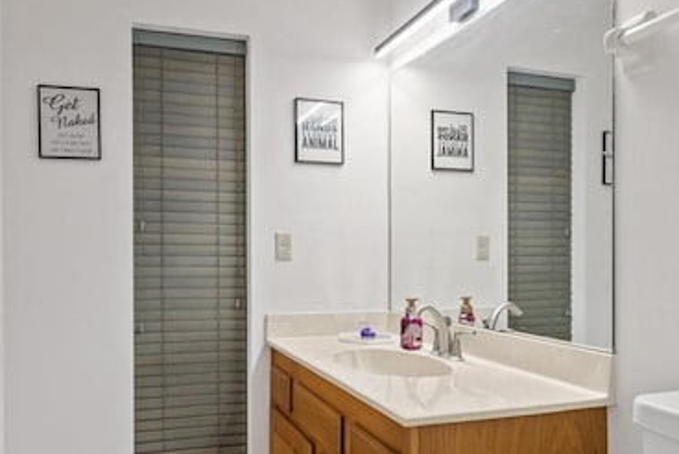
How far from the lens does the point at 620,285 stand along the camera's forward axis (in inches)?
54.7

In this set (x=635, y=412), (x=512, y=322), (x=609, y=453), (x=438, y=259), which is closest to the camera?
(x=635, y=412)

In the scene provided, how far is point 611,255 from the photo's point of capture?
1415mm

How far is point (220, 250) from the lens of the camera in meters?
2.27

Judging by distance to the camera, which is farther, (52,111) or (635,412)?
(52,111)

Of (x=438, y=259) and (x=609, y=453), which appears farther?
(x=438, y=259)

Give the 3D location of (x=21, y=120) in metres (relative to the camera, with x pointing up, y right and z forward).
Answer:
(0.39, -1.17, 1.91)

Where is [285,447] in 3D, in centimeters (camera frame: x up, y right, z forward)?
(-82, -21, 197)

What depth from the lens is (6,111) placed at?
6.21ft

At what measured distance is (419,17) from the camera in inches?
83.4

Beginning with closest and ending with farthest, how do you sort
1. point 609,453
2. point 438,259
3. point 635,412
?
point 635,412
point 609,453
point 438,259

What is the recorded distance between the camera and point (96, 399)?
196cm

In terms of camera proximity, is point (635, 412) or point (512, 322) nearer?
point (635, 412)

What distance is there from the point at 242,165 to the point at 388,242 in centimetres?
72

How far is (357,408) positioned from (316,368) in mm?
263

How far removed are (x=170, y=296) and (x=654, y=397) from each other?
1.69 metres

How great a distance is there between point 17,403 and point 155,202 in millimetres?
920

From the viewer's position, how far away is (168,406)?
7.07 feet

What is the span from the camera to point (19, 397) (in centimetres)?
186

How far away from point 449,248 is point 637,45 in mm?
947

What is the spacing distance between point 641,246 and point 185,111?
1.69 m

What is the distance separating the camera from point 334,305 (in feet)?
7.68

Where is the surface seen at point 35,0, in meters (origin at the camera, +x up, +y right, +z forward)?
(0.83, -1.12, 1.96)
